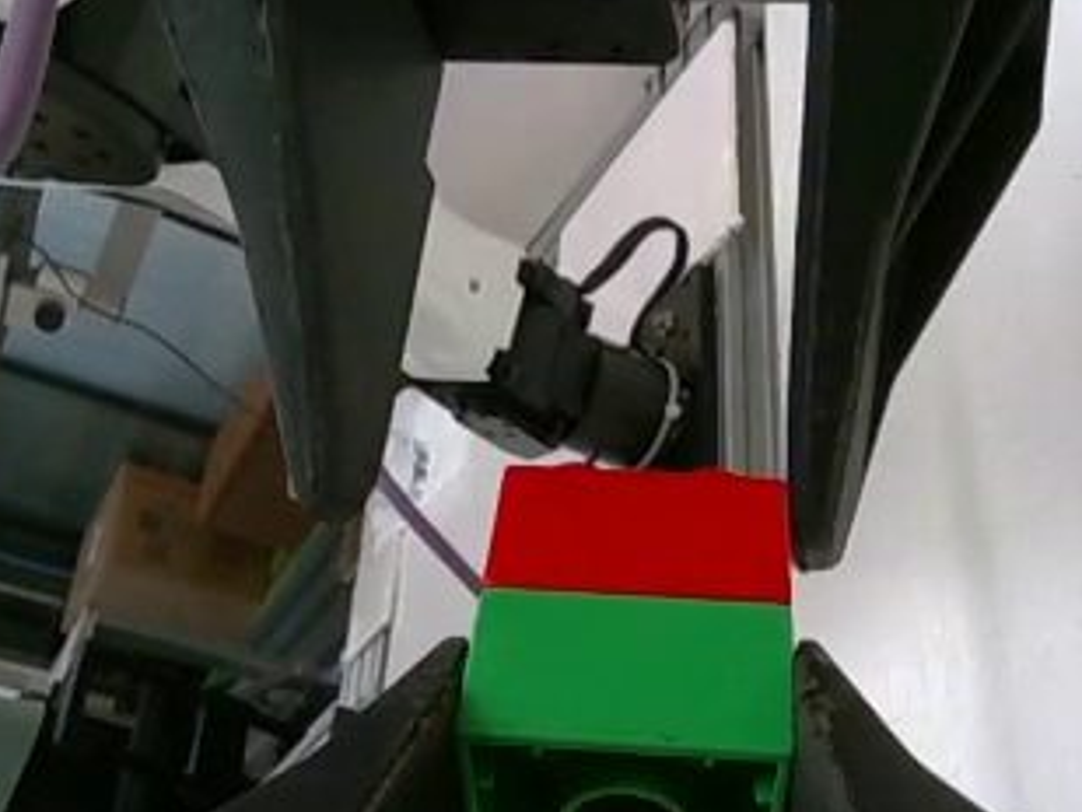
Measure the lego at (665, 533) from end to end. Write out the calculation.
True span ~ 3.1 cm
Opposite edges: (497, 524), (787, 540)
Span in pixels = sqrt((787 - 497)**2 + (540 - 524)**2) = 290 px
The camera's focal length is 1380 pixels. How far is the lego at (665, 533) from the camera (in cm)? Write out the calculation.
Depth = focal length * true span / span in pixels = 1380 * 3.1 / 290 = 14.8 cm
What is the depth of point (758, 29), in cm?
84.5
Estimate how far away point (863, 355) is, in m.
0.160
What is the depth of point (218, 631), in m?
4.703
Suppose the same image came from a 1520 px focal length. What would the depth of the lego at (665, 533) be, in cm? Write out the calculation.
Depth = focal length * true span / span in pixels = 1520 * 3.1 / 290 = 16.2 cm
